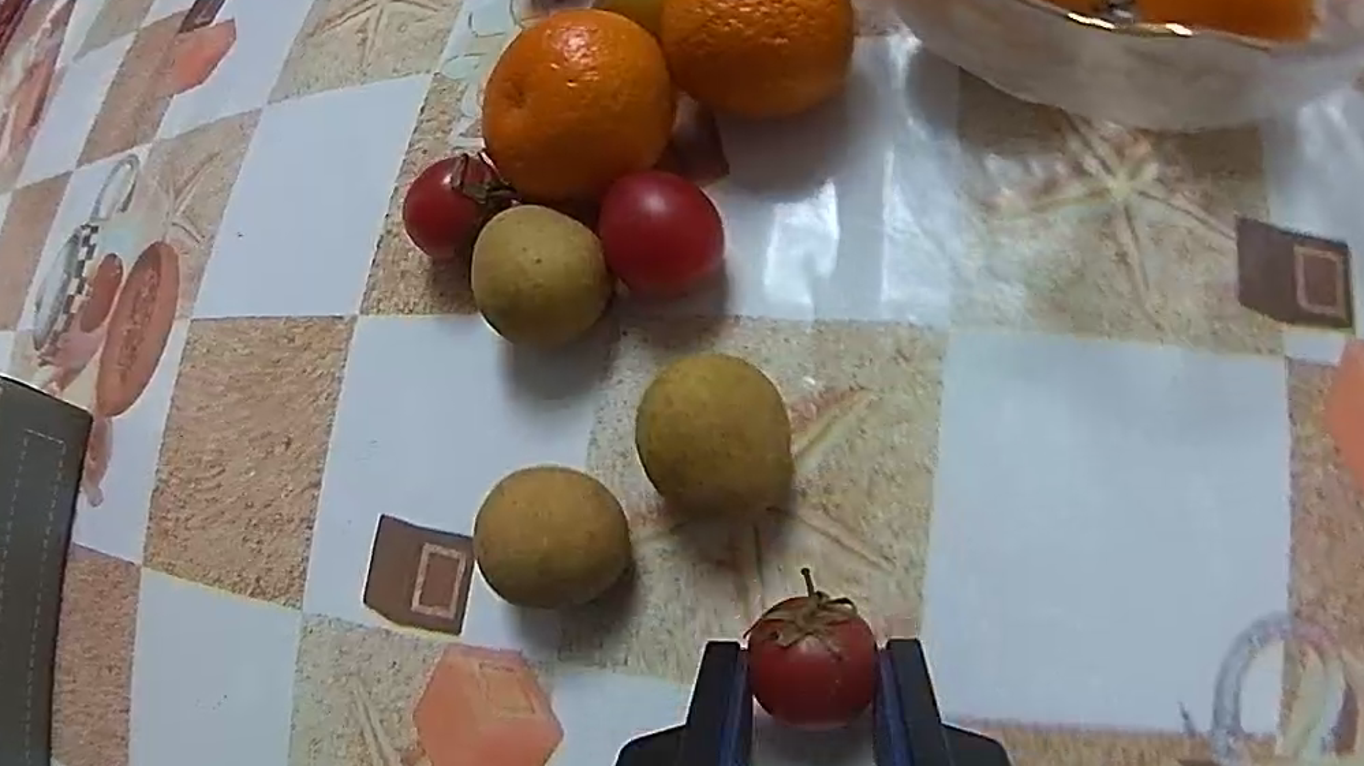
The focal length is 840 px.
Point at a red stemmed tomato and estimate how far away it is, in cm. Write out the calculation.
Position in the image: (808, 650)
Opposite edges: (763, 613), (864, 710)
Size in the image = √((864 - 763)² + (710 - 613)²) = 140 px
Real size ≈ 2.1 cm
Depth = focal length × real size / size in the image = 840 × 2.1 / 140 = 12.6 cm
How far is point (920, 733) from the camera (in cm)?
9.5
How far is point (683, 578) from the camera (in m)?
0.14
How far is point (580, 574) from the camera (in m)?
0.13
